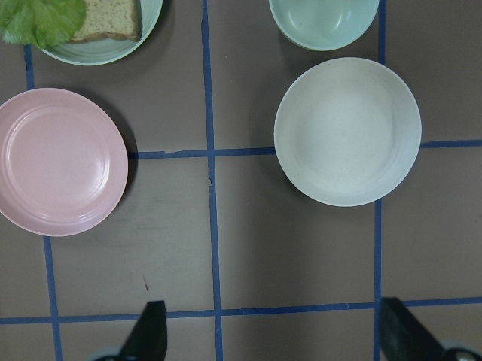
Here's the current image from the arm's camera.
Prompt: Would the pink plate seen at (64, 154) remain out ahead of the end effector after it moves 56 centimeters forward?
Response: no

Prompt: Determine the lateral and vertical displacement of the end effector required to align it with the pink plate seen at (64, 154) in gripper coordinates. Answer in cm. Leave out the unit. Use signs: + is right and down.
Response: [-26.3, -6.1]

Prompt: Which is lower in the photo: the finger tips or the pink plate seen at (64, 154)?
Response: the finger tips

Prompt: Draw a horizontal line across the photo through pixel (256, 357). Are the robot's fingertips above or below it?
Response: above

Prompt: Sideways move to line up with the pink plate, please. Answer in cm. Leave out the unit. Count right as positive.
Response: -26.3

